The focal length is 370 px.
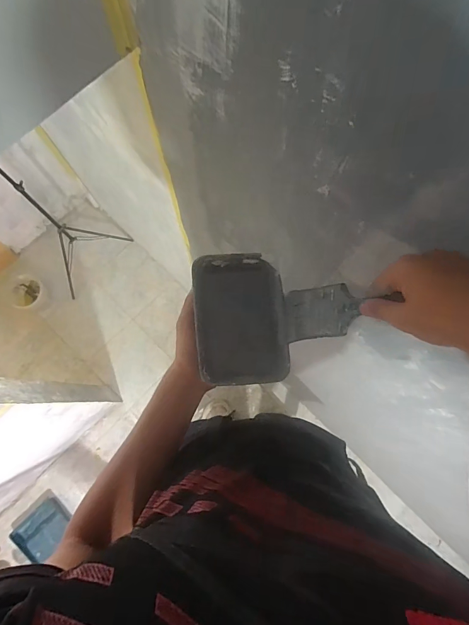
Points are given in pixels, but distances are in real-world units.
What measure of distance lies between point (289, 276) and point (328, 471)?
0.45 metres

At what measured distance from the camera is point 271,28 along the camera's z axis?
36.7cm

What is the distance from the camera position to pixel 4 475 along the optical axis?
158.9 cm

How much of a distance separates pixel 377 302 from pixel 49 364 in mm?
2342

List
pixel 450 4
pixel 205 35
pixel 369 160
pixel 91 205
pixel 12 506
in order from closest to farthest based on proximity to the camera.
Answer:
pixel 450 4
pixel 369 160
pixel 205 35
pixel 12 506
pixel 91 205

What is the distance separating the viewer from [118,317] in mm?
2222

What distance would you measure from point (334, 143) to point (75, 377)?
2232 millimetres

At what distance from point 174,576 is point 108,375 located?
2.13 m

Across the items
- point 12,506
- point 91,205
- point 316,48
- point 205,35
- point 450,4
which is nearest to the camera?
point 450,4

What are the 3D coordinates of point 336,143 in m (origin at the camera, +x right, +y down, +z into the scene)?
(0.114, -0.187, 0.413)

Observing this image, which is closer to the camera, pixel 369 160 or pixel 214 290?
pixel 369 160

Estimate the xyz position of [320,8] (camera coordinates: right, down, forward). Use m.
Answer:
(0.072, -0.252, 0.311)

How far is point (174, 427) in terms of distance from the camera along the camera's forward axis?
0.49 m

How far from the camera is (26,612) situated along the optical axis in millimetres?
216

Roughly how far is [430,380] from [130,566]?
2.019 ft

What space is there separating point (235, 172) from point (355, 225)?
0.881ft

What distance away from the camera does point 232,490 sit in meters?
0.33

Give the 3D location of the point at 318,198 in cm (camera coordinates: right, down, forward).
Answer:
(11.8, -15.9, 51.8)

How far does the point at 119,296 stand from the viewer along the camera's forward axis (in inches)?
93.73

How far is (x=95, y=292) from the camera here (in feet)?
7.67

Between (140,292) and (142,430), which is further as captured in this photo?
(140,292)

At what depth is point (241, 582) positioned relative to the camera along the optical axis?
226 mm

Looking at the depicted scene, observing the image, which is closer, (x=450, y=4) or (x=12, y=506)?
(x=450, y=4)
